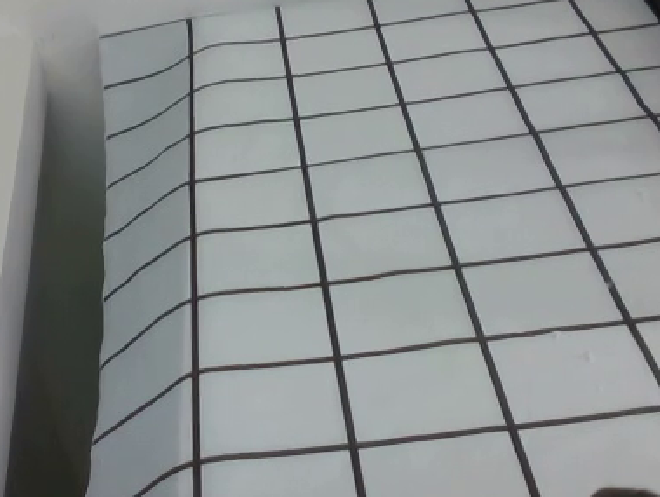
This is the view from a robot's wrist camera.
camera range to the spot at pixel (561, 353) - 34.7 cm
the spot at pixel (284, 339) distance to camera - 34.8 cm
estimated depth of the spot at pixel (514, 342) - 35.0 cm
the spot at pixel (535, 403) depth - 33.4 cm
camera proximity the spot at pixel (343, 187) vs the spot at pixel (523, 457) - the spot at pixel (523, 457)
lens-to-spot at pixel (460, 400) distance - 32.7 cm
